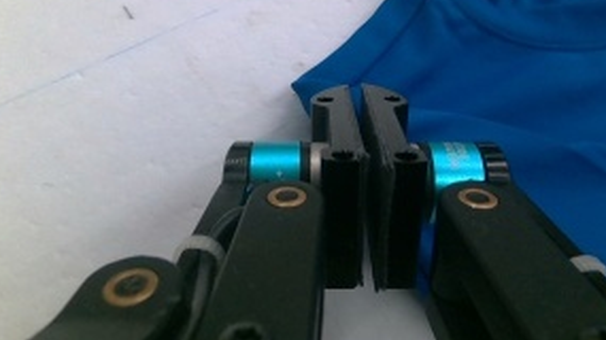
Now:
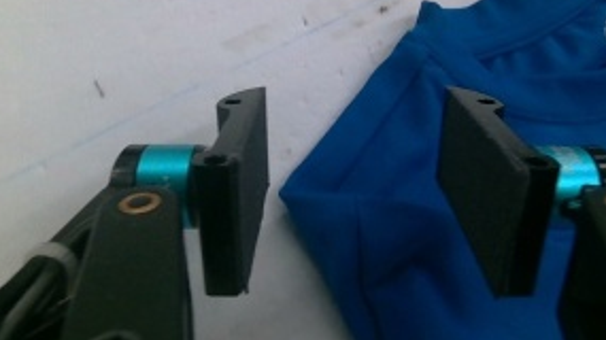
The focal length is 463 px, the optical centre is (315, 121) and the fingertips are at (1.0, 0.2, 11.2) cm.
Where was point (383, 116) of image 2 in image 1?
[392, 38]
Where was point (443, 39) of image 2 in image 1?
out of view
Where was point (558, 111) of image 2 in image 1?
[562, 39]
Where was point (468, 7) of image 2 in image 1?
out of view
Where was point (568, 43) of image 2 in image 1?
out of view
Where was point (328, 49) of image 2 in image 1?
out of view
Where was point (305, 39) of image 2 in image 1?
out of view
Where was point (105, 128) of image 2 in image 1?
[134, 44]
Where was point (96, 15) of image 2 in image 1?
out of view
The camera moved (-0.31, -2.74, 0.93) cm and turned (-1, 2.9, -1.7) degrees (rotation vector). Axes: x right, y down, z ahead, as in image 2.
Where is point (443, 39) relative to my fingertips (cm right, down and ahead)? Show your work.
Same point in image 1: out of view, so can't triangulate
Depth by eye ≈ 15.3 cm
Right of the camera = (x - centre x) × depth / focal length = (443 - 315) × 15.3 / 463 = 4.2 cm
Down from the camera = (y - centre y) × depth / focal length = (39 - 121) × 15.3 / 463 = -2.7 cm
From the fingertips = (right, down, depth) - fingertips = (4.2, -2.7, 15.3) - (1.0, 0.2, 11.2) = (3.2, -2.9, 4.1) cm
Between the fingers? no
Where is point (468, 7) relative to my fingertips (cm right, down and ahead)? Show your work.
Same point in image 1: out of view, so can't triangulate
Depth by eye ≈ 17.1 cm
Right of the camera = (x - centre x) × depth / focal length = (468 - 315) × 17.1 / 463 = 5.7 cm
Down from the camera = (y - centre y) × depth / focal length = (7 - 121) × 17.1 / 463 = -4.2 cm
From the fingertips = (right, down, depth) - fingertips = (5.7, -4.2, 17.1) - (1.0, 0.2, 11.2) = (4.7, -4.4, 5.9) cm
Between the fingers? no
